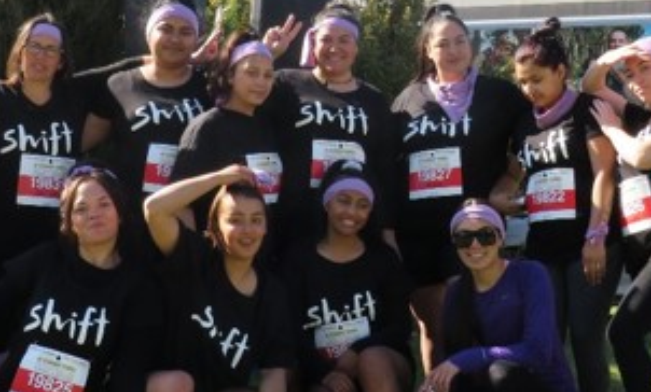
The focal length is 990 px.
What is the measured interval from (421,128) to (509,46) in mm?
8325

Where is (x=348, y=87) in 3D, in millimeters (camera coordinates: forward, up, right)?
(4273, 476, 100)

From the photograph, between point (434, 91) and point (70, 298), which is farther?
point (434, 91)

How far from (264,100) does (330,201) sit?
1.70 ft

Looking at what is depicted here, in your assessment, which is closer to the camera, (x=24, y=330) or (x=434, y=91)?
(x=24, y=330)

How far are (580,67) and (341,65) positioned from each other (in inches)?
346

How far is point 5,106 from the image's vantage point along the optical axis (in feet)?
13.2

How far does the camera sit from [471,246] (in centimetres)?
381

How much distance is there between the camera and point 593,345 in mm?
3962

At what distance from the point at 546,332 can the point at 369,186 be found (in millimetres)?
877

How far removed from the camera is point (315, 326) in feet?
12.7

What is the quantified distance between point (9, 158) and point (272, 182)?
1.04 metres

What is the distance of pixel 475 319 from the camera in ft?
12.8

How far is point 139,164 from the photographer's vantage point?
13.2ft

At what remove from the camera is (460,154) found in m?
4.15

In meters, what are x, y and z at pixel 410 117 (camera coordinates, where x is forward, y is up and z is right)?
(4.28, 0.35, 0.37)

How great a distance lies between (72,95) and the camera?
163 inches

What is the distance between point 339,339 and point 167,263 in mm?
748

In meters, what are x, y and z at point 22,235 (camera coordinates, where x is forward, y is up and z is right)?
(3.97, -0.15, -1.20)

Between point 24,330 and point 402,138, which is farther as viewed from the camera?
point 402,138

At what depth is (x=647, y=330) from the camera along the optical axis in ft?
12.6
